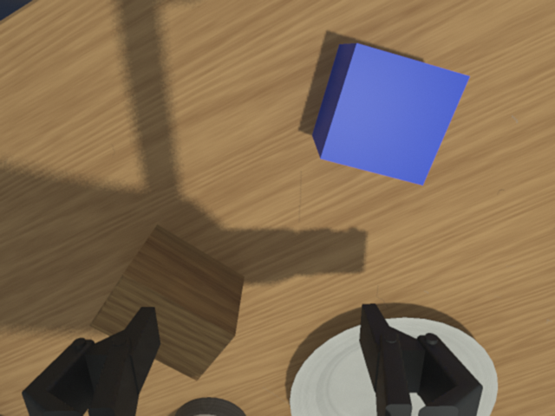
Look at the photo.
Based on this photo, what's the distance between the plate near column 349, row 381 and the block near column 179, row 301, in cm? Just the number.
15.3
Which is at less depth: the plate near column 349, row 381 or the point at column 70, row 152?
point at column 70, row 152
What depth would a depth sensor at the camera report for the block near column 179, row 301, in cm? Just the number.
19.1
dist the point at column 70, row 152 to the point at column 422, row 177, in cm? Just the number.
18.7
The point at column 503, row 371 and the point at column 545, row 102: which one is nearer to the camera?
point at column 545, row 102
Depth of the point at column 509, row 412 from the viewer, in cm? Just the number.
29.3
